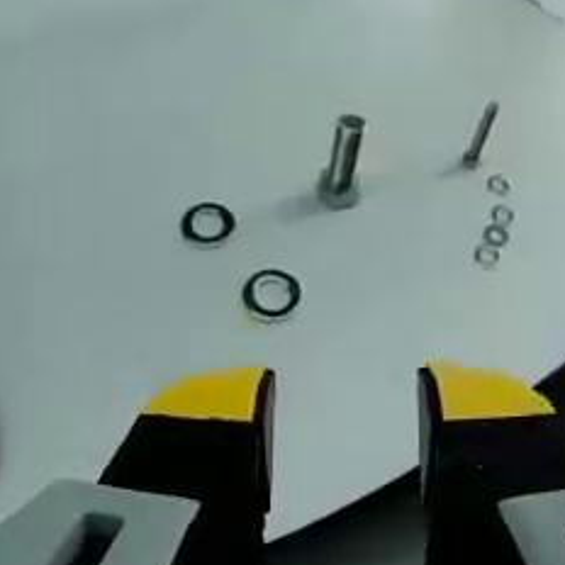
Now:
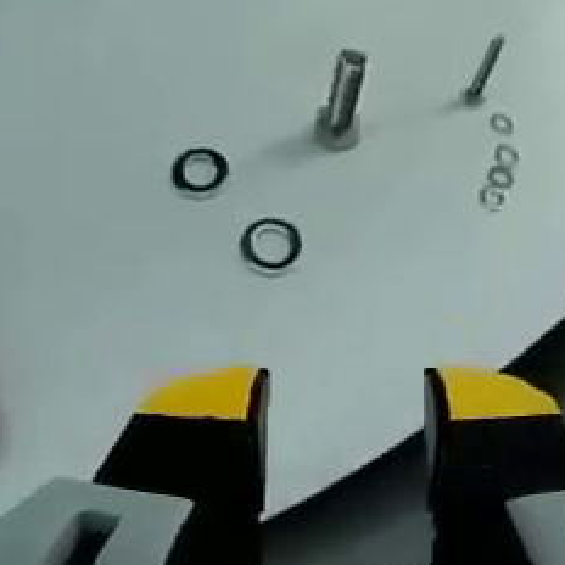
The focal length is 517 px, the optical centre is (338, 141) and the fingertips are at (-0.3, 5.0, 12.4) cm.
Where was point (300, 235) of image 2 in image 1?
[300, 286]
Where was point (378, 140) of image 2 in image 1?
[377, 200]
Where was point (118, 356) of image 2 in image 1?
[120, 385]
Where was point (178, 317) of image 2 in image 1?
[181, 355]
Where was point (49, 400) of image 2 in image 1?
[53, 421]
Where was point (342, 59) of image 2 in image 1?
[341, 123]
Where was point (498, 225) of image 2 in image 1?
[492, 280]
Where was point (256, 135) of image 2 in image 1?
[261, 192]
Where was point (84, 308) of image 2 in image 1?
[91, 341]
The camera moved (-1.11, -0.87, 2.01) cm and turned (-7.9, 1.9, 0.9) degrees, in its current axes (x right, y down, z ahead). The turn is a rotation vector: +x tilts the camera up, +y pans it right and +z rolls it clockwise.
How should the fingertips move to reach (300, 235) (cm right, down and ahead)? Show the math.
Match in image 1: (300, 286)
Lens distortion: too large to triangulate
Estimated depth ≈ 30.0 cm
Right of the camera = (x − centre x) × depth ÷ focal length = (300 − 338) × 30.0 ÷ 517 = -2.2 cm
Down from the camera = (y − centre y) × depth ÷ focal length = (235 − 141) × 30.0 ÷ 517 = 5.5 cm
From the fingertips = (right, down, depth) − fingertips = (-2.2, 5.5, 30.0) − (-0.3, 5.0, 12.4) = (-1.9, 0.5, 17.6) cm
Is that point where the fingertips would close? no
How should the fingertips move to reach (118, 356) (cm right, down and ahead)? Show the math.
Match in image 1: (120, 385)
Lens distortion: too large to triangulate
Estimated depth ≈ 23.5 cm
Right of the camera ≈ -11.5 cm
Down from the camera ≈ 11.2 cm
From the fingertips = (right, down, depth) − fingertips = (-11.5, 11.2, 23.5) − (-0.3, 5.0, 12.4) = (-11.2, 6.2, 11.1) cm
Is that point where the fingertips would close? no
